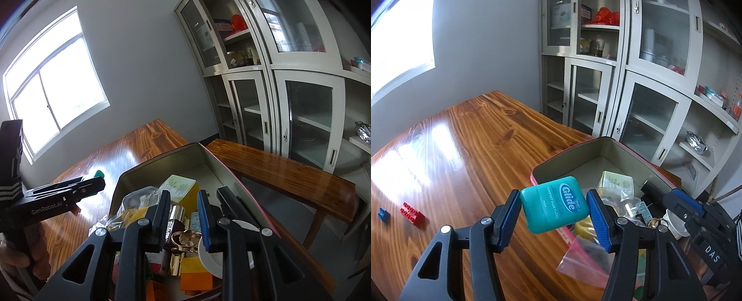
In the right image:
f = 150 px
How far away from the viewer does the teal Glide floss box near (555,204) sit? 105mm
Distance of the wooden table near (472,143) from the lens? 338mm
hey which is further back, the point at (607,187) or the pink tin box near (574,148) The pink tin box near (574,148)
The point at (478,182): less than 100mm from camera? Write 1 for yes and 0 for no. 0
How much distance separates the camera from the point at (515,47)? 1029mm
